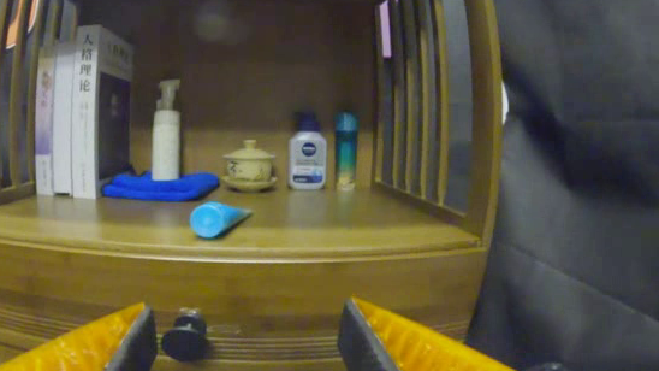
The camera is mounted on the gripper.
Which sits closer to the camera, the spot at (23,333) or the white pump bottle at pixel (166,133), in this frame?
the spot at (23,333)
How far do you reckon the folded blue cloth at pixel (161,187) is from the spot at (226,294), in mm?
roughly 250 millimeters
Is the small lidded cup at pixel (249,168) at a shallower depth than the folded blue cloth at pixel (161,187)? Reply YES or NO.
NO
At what distance from the camera does the spot at (324,340) appear, in mm?
roughly 322 millimeters
